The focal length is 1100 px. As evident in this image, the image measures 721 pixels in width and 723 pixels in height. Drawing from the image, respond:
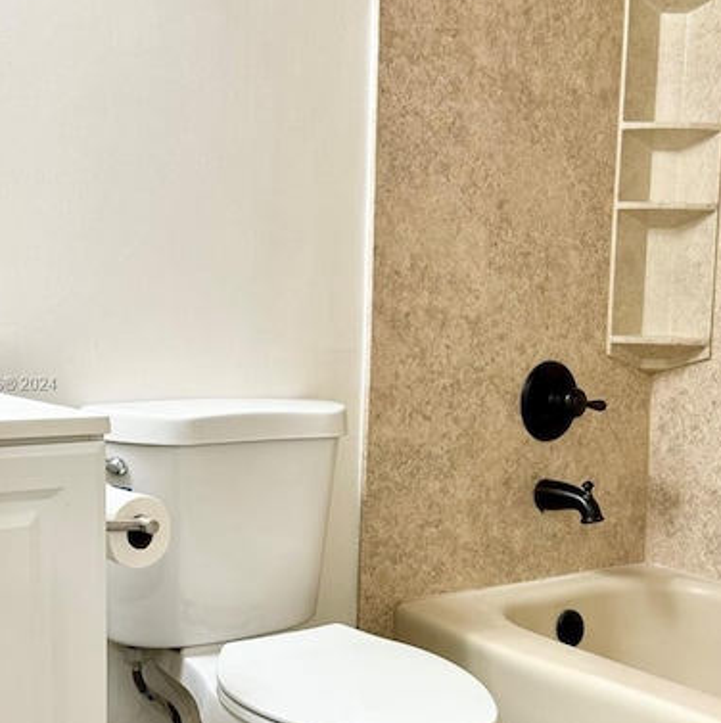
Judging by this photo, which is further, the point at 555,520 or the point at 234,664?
the point at 555,520

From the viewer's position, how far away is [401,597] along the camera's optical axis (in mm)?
2251

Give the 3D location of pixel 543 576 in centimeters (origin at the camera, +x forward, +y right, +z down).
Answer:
(247, 42, 49)

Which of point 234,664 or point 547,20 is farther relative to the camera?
point 547,20

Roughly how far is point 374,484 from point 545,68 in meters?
0.97

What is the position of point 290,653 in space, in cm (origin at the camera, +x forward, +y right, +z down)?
(169, -11, 45)

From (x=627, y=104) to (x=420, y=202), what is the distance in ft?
2.05

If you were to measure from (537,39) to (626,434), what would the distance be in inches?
36.9

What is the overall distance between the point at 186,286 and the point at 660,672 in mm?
1353

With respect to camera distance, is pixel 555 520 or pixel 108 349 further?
pixel 555 520

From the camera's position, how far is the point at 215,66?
1980 mm

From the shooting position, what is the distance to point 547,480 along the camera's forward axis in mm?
2439

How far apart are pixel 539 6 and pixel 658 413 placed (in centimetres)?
99

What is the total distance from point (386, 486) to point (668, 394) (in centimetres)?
81

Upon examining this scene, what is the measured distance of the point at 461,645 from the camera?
2066 mm

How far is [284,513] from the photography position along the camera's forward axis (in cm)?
184

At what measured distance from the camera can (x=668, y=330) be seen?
2565 millimetres

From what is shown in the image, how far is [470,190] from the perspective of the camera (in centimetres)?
229

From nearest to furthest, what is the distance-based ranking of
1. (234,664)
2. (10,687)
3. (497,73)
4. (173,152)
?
(10,687) < (234,664) < (173,152) < (497,73)

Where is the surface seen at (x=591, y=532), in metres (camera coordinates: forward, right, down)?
(2.55, 0.54, 0.40)

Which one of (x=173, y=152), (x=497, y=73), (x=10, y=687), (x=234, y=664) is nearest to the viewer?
(x=10, y=687)

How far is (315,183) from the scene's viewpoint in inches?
83.1

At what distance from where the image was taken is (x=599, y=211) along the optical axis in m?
2.50
